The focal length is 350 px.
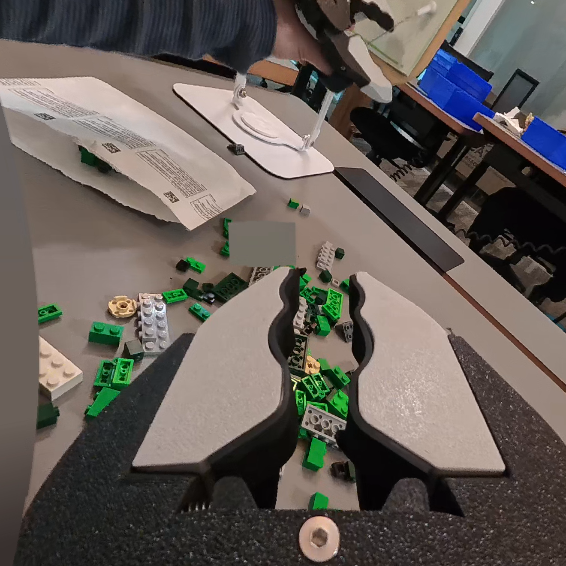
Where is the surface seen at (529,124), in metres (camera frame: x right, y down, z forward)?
(1.162, -0.741, 1.530)

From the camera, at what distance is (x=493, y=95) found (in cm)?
312.6

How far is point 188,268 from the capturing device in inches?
11.33

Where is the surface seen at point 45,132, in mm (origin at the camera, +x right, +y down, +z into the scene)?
(-190, -122, 315)

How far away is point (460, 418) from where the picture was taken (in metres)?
0.066

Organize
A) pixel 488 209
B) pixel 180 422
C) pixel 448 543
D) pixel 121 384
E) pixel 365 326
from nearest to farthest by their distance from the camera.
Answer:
pixel 448 543 → pixel 180 422 → pixel 365 326 → pixel 121 384 → pixel 488 209

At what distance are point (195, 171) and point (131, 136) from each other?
5.8 cm

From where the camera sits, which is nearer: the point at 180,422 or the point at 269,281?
the point at 180,422

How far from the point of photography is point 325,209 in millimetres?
462

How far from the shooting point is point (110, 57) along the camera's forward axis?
0.510 metres

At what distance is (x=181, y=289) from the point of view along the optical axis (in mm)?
262

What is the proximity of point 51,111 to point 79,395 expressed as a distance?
0.817 feet

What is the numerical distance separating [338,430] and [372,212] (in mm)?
376

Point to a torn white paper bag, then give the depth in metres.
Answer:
(120, 138), 0.321 metres

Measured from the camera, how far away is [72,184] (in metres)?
0.305

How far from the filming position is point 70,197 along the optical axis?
0.294 metres

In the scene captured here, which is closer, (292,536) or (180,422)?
(292,536)

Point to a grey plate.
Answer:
(153,321)

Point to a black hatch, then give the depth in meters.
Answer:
(397, 218), 0.546 meters

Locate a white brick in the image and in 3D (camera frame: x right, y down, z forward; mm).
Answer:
(55, 370), at (-113, 45, 188)

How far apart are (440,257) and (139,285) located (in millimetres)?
429
